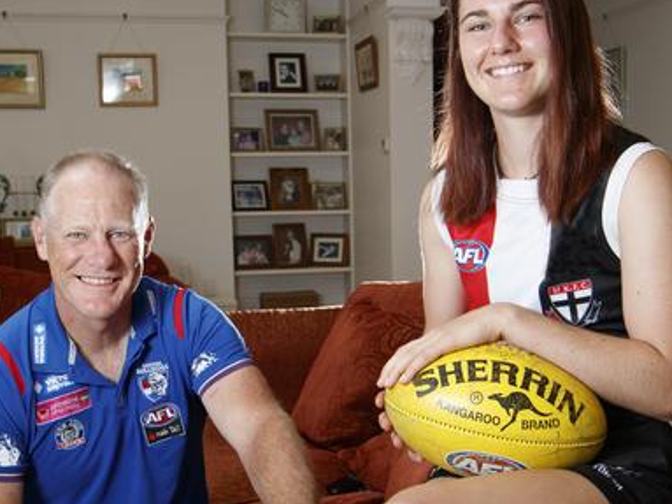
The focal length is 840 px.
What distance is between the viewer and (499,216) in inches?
50.2

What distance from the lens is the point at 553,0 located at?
115 centimetres

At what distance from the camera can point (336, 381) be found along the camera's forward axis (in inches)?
88.1

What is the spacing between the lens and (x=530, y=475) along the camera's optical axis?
3.26 ft

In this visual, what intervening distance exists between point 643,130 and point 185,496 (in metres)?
4.71

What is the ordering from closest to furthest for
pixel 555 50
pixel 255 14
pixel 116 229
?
pixel 555 50 → pixel 116 229 → pixel 255 14

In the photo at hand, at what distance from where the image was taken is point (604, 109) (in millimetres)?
1196

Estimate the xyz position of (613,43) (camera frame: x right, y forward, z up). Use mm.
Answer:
(1861, 5680, 1401)

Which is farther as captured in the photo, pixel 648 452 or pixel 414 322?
pixel 414 322

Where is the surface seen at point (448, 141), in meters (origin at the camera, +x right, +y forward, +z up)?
(0.19, 1.39, 0.18)

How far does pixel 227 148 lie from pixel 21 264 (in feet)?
5.94

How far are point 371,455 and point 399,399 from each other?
1.04m

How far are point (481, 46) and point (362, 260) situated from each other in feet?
15.5

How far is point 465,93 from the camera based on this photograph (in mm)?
1350

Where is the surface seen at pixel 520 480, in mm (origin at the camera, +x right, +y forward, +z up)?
(215, 980, -267)

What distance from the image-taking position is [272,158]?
20.0ft

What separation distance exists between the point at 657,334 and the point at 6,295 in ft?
11.7

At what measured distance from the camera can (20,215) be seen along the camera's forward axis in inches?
219

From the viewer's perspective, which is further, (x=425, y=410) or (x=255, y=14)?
(x=255, y=14)

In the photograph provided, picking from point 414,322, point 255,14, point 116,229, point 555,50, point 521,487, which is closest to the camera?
point 521,487

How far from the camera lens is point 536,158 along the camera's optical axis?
1.25m

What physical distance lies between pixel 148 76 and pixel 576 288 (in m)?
4.96
